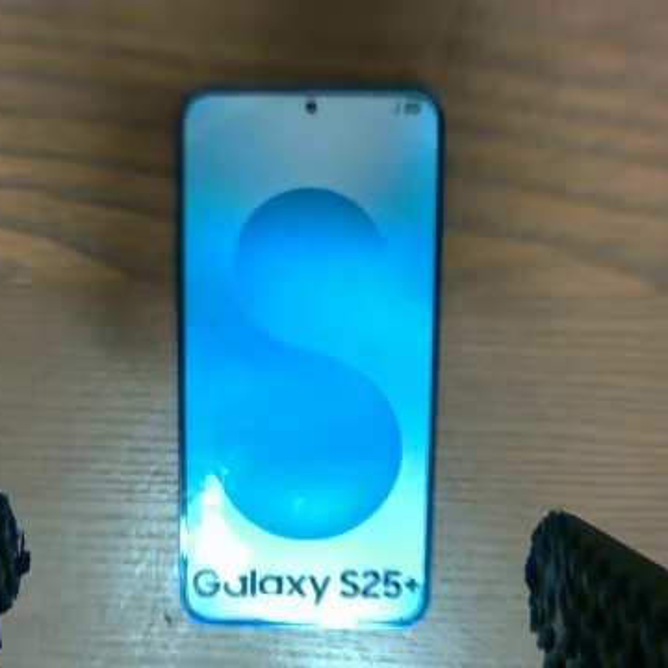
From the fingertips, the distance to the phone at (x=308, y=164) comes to 0.110 m.
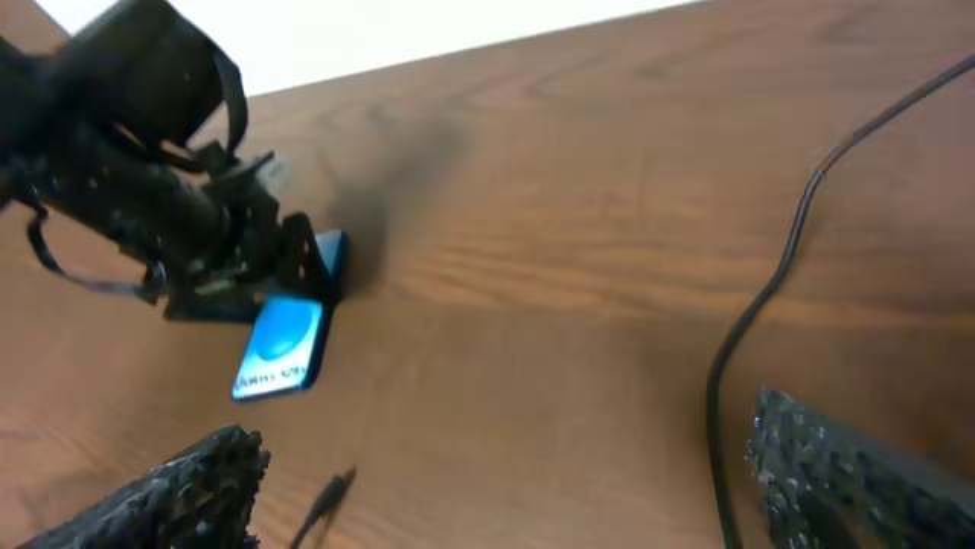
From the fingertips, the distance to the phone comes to 0.320 m.
